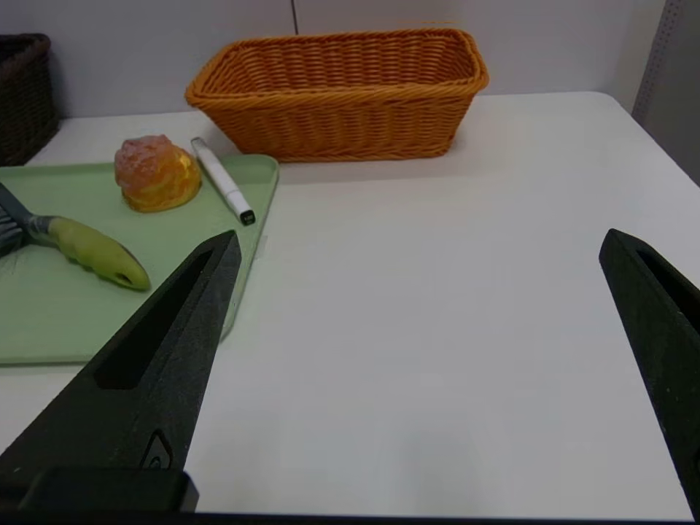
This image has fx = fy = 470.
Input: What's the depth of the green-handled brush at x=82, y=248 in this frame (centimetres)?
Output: 37.1 centimetres.
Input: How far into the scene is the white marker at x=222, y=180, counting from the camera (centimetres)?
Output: 44.7 centimetres.
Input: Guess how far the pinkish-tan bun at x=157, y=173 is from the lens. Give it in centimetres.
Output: 42.8 centimetres.
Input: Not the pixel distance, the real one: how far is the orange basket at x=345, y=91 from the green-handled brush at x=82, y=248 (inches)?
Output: 10.1 inches.
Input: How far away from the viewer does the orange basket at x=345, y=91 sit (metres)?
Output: 0.427 metres.
